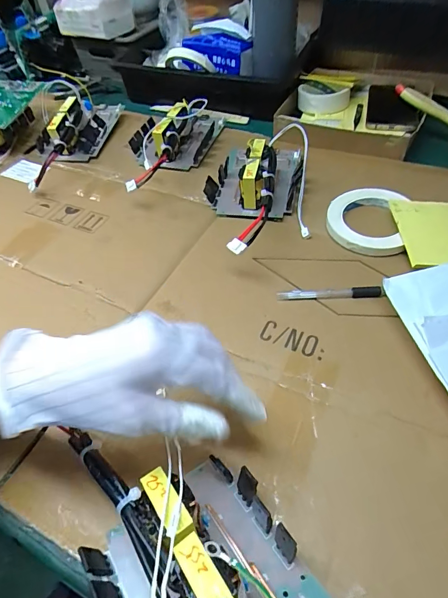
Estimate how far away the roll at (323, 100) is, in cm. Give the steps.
Edge pixels: (297, 95), (349, 103)
True size ≈ 9.3 cm
Size in the image = √((349 − 297)² + (103 − 95)²) = 53 px
Focal length ≈ 370 px
Depth = focal length × true size / size in the image = 370 × 9.3 / 53 = 64.9 cm
